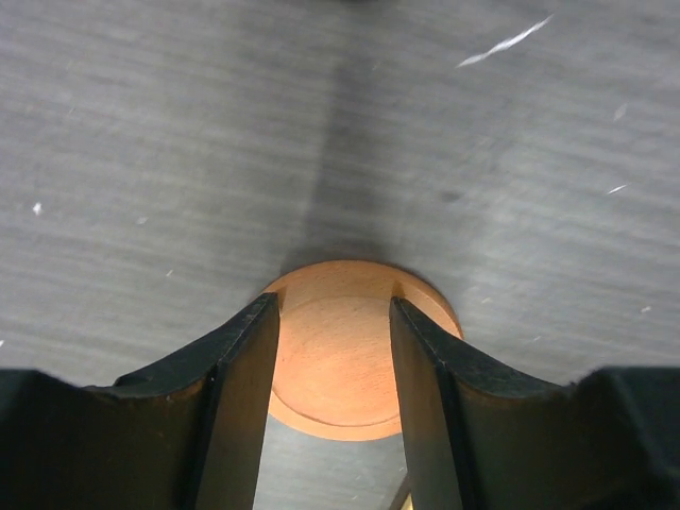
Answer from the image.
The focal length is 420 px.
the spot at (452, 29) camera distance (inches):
4.5
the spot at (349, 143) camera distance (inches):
5.1
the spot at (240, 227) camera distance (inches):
5.7
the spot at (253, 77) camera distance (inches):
4.8
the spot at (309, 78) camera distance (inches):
4.8
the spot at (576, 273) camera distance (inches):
5.9
